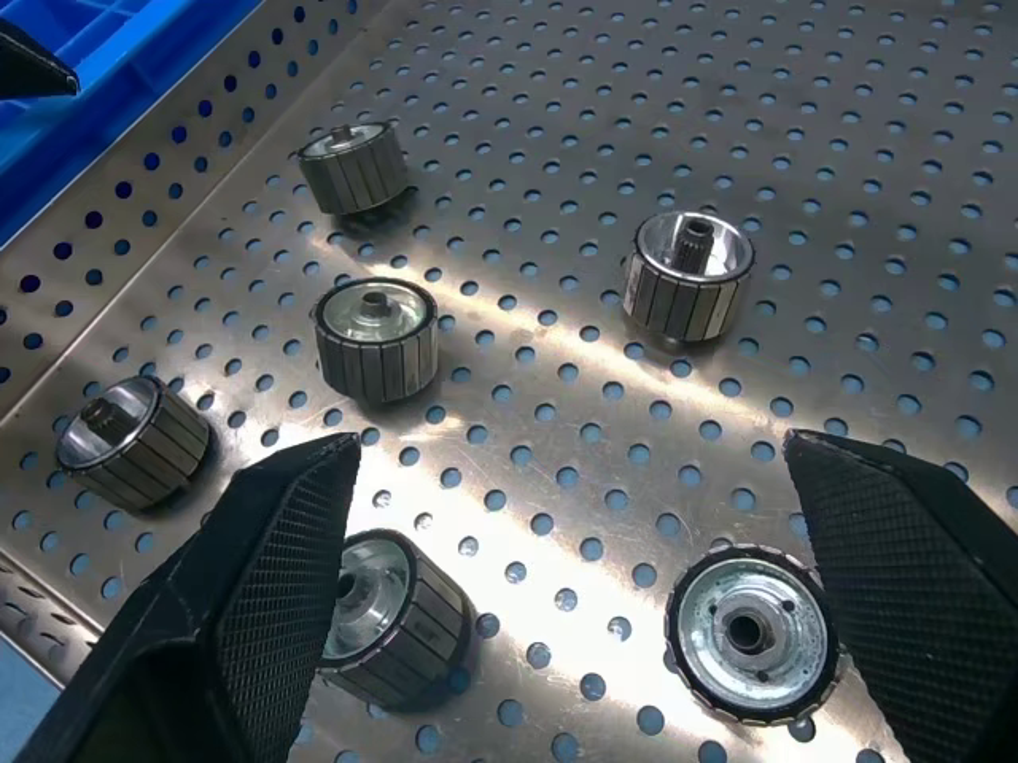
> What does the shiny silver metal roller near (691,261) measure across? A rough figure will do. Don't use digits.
three centimetres
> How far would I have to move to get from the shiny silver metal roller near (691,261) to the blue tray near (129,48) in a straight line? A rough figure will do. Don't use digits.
twenty-one centimetres
